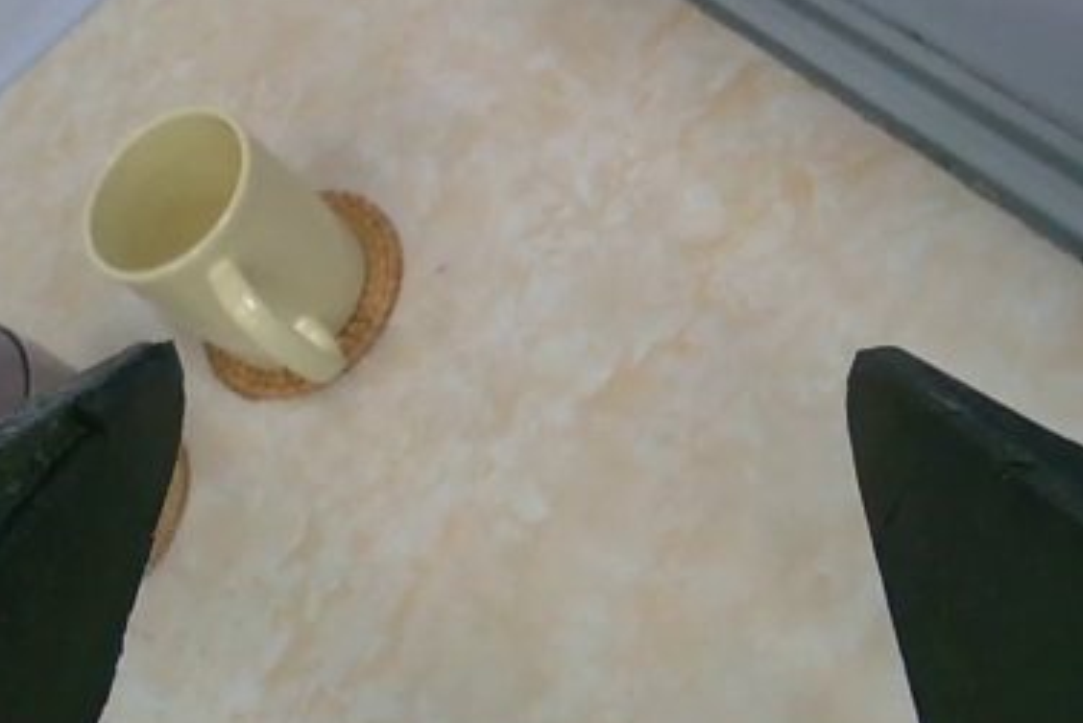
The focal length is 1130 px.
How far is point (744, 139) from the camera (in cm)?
48.4
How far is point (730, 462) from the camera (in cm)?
41.8
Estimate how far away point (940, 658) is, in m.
0.12
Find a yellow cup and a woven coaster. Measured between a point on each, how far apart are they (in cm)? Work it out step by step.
Yellow cup: at (269, 266), depth: about 45.4 cm
Woven coaster: at (257, 381), depth: about 51.2 cm
Difference in the image plane: about 5.8 cm
Depth difference = 51.2 - 45.4 = 5.8 cm
Distance = sqrt(difference in the image plane^2 + depth difference^2) = sqrt(5.8^2 + 5.8^2) = 8.2 cm
